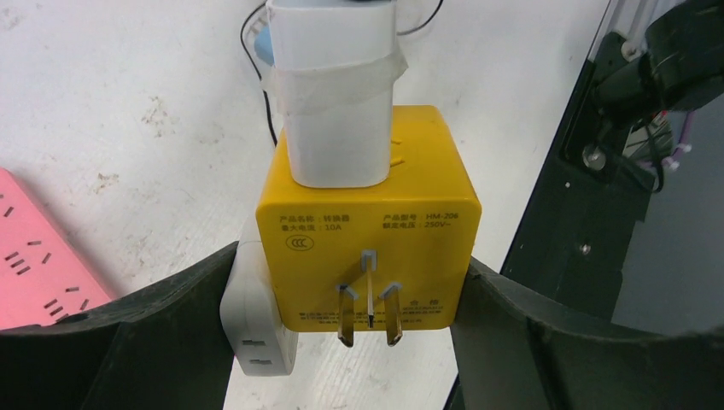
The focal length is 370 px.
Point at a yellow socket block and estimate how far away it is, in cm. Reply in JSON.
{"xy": [408, 218], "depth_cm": 9.6}
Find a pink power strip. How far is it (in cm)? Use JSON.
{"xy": [51, 288], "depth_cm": 25.1}
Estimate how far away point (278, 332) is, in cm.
11.8
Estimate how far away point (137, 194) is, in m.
0.30
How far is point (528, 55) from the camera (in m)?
0.43
